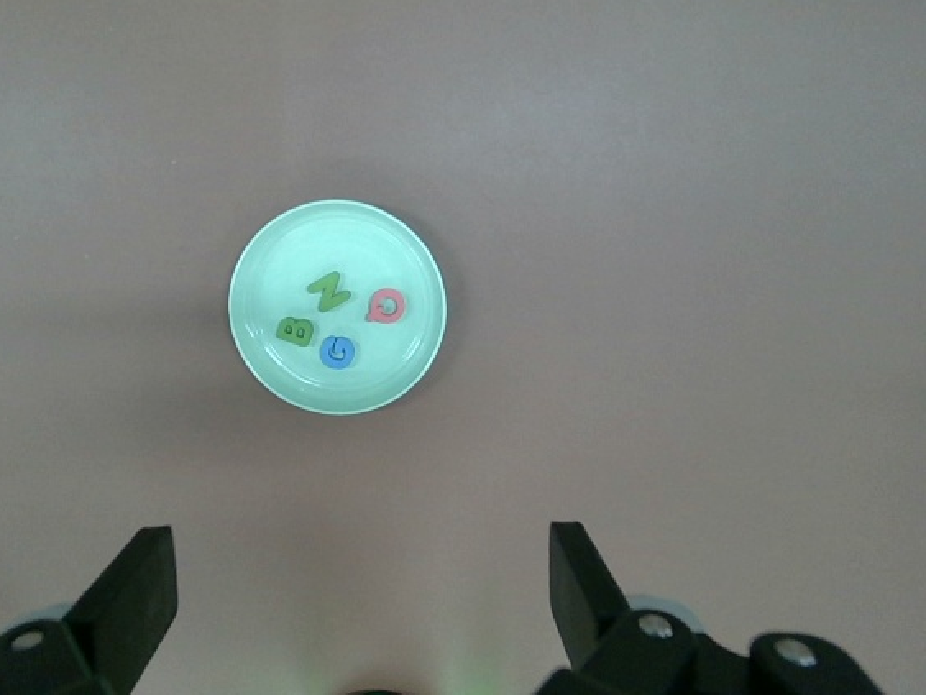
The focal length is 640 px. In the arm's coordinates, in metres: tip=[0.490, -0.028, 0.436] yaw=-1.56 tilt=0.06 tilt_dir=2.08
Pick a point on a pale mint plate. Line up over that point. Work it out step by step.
Pale mint plate: at (337, 291)
Going straight down, the gripper lands at: (414, 298)
Gap right in the image: about -0.073 m
Gap up in the image: about 0.008 m
Image right, in the arm's axes = (cos(yaw), sin(yaw)) = (cos(-1.56), sin(-1.56)) = (0.011, -1.000)
Image up, in the arm's axes = (-sin(yaw), cos(yaw)) = (1.000, 0.011)
Move = gap right * image right + gap up * image up = -0.073 * (0.011, -1.000) + 0.008 * (1.000, 0.011) = (0.007, 0.073) m
Target = tip + move = (0.490, -0.028) + (0.007, 0.073) = (0.497, 0.045) m
Distance to move = sqrt(0.007^2 + 0.073^2) = 0.073 m
Lined up already (within 0.02 m)? 0.073 >= 0.02, so no
